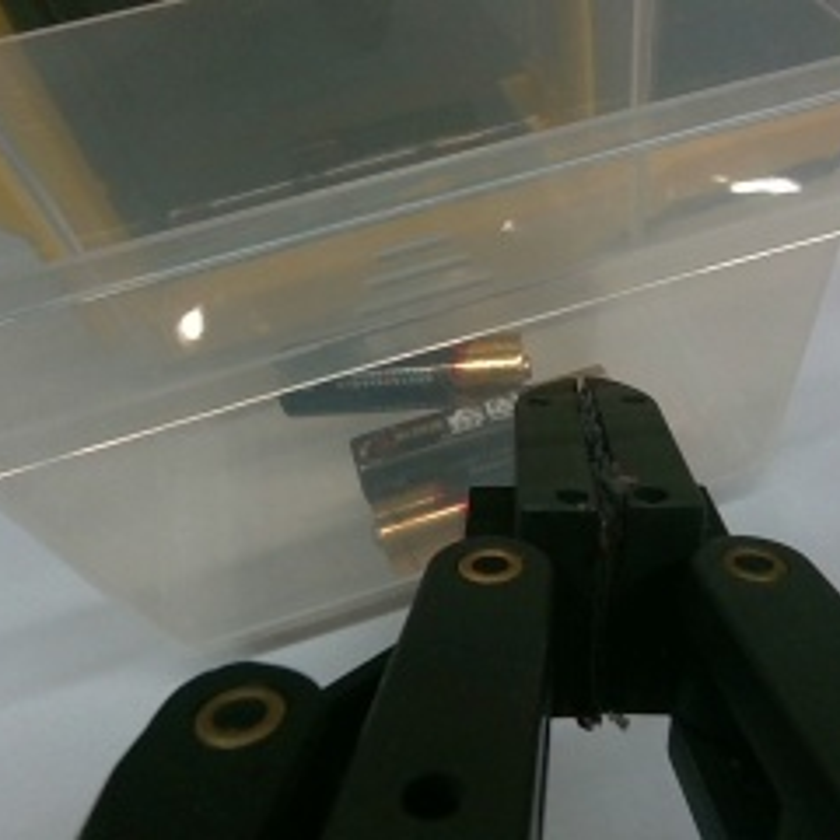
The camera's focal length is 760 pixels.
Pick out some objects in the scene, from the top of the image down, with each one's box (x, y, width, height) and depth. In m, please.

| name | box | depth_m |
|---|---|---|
| black copper battery | [350, 392, 168, 112] | 0.123 |
| black copper battery | [374, 483, 95, 91] | 0.137 |

